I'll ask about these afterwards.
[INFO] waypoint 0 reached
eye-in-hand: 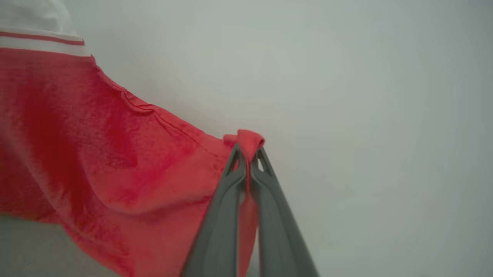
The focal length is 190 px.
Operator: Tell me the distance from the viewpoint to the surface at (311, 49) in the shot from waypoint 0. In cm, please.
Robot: 25.7 cm
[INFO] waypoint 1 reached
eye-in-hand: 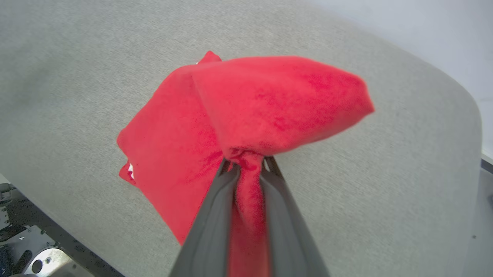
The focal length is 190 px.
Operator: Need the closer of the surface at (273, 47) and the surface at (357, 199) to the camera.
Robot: The surface at (357, 199)
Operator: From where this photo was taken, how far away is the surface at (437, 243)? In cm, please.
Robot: 22.9 cm
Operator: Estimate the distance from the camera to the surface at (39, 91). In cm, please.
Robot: 25.7 cm
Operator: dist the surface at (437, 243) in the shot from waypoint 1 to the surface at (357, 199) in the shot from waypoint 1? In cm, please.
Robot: 12.4 cm
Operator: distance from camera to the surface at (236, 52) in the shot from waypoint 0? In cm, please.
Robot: 23.6 cm
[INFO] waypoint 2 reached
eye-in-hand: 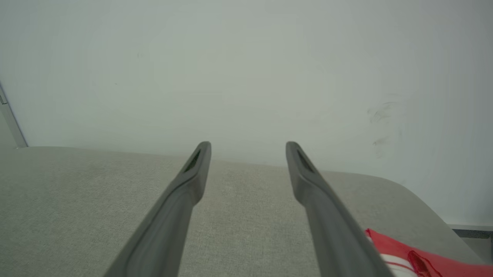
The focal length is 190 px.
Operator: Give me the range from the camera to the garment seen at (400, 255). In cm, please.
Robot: 21.9 cm
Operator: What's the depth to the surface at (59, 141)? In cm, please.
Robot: 75.2 cm
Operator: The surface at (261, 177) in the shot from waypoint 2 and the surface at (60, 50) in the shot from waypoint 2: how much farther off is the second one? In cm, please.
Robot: 20.3 cm
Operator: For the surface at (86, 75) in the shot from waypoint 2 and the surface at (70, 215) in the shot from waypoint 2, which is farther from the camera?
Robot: The surface at (86, 75) in the shot from waypoint 2
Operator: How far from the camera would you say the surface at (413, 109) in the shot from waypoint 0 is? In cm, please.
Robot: 23.8 cm
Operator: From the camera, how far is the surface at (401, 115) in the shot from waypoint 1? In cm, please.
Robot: 27.4 cm
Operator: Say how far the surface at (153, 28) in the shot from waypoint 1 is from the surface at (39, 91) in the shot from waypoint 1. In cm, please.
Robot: 18.8 cm
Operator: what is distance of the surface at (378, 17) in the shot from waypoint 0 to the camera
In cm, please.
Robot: 23.5 cm
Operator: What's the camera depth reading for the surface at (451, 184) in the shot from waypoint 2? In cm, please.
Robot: 57.8 cm
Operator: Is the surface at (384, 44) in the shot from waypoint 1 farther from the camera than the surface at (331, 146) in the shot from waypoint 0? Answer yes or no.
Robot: Yes
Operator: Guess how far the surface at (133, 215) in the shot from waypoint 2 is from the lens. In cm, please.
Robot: 28.8 cm
